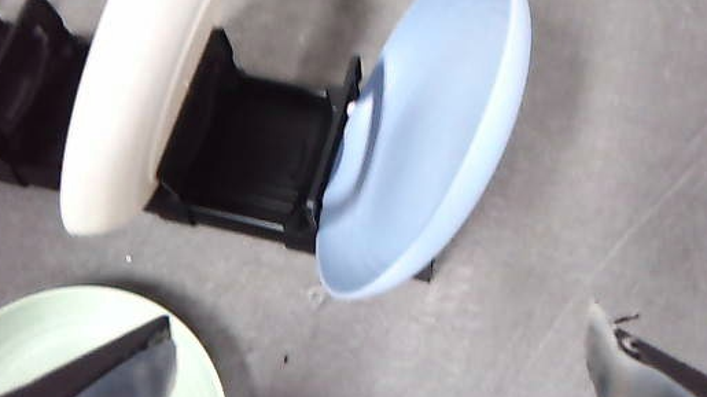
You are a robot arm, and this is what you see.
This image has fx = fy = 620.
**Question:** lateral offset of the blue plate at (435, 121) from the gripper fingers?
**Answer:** right: 1.1 in

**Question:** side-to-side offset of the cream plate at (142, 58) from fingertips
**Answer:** left: 4.1 in

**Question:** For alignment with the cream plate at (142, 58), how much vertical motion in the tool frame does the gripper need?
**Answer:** up: 1.5 in

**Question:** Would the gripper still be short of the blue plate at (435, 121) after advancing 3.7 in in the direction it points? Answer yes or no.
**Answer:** yes

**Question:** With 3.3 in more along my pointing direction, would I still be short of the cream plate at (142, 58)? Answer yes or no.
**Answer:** yes

